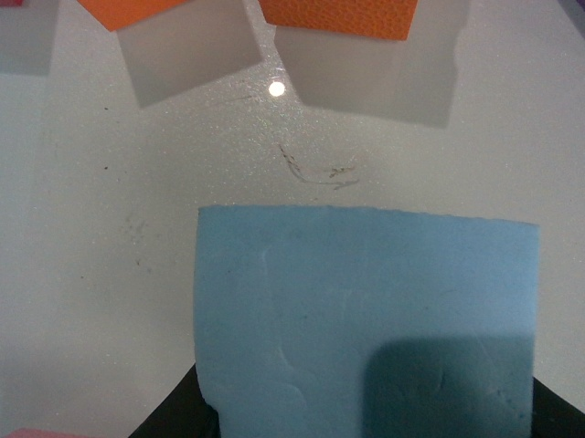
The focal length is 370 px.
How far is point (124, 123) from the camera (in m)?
0.17
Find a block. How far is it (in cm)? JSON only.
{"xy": [350, 323], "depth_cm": 6.1}
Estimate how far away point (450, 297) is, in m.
0.06
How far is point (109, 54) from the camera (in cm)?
17.0
